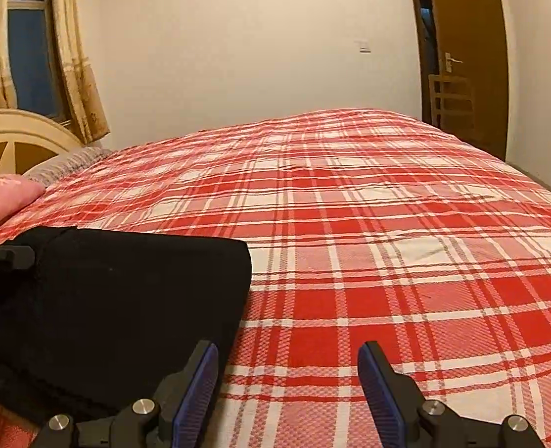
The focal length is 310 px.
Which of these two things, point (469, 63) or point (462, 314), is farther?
point (469, 63)

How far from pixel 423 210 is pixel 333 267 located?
0.515ft

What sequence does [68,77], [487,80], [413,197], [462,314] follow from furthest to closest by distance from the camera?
[487,80] > [68,77] > [413,197] > [462,314]

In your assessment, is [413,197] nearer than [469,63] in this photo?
Yes

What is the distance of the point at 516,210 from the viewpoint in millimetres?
309

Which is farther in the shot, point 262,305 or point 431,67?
point 431,67

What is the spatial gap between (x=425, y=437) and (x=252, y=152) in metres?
0.696

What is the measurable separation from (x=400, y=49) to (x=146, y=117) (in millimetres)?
2044

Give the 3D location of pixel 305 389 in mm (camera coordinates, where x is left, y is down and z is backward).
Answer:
(-18, 96, -159)

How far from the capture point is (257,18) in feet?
6.238

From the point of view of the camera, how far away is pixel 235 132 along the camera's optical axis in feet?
3.834

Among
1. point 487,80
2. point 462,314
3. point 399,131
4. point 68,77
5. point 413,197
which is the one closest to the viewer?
point 462,314

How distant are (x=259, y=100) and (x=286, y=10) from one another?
76.5 cm

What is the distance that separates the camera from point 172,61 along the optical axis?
2.024 m

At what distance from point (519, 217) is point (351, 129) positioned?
63.7cm

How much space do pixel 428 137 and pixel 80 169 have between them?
1.433 metres

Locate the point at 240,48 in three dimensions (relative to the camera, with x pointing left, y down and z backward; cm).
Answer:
(26.4, -132.0, -200.5)

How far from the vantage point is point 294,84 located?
2119 millimetres

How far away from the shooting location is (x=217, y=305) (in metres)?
0.193

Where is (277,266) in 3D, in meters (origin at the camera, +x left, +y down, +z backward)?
(-0.002, 0.038, -0.277)

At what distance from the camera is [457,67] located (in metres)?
1.761

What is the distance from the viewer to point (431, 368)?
0.151 m

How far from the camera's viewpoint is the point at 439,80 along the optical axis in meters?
1.819
